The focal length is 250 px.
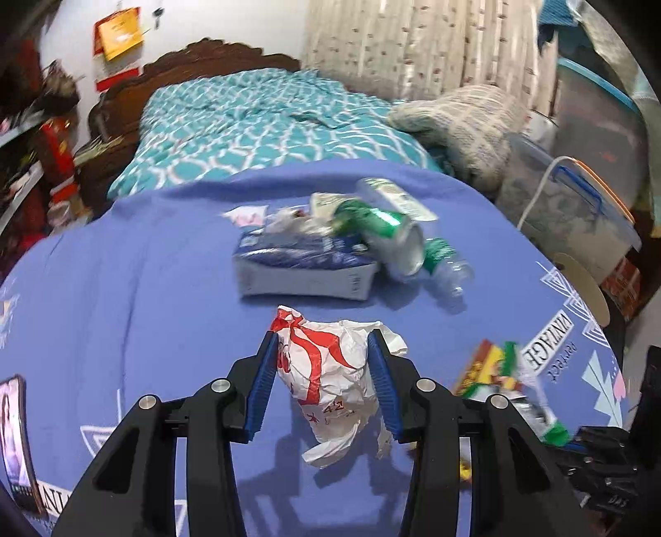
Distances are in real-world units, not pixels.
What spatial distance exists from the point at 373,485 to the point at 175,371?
174 mm

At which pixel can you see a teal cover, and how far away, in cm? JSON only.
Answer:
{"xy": [256, 123], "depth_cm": 82.2}

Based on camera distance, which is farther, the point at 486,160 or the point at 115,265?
the point at 486,160

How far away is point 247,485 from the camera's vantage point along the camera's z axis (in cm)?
12.1

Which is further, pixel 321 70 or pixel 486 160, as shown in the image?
pixel 321 70

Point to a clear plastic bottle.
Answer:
(446,268)

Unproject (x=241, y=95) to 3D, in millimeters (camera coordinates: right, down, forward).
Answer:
(-539, -1194, 1266)

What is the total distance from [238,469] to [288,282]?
0.157 m

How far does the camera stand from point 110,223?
0.316 meters

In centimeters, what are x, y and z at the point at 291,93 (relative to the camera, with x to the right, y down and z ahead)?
(-21.1, -121.3, 133.3)

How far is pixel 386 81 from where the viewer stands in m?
1.239

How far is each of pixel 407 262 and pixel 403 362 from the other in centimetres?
14.9

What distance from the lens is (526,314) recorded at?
0.824 ft

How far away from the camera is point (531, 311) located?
0.255 metres

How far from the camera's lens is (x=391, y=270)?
0.717ft

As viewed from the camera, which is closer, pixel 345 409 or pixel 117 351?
pixel 345 409

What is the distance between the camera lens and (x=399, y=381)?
8.0 cm

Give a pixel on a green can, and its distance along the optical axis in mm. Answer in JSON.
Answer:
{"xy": [384, 231], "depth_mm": 209}

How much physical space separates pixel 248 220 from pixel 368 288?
7.86 inches

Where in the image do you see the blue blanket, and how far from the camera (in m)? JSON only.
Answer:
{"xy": [124, 288], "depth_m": 0.221}

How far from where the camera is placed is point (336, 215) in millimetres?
259

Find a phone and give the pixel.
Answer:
(15,430)
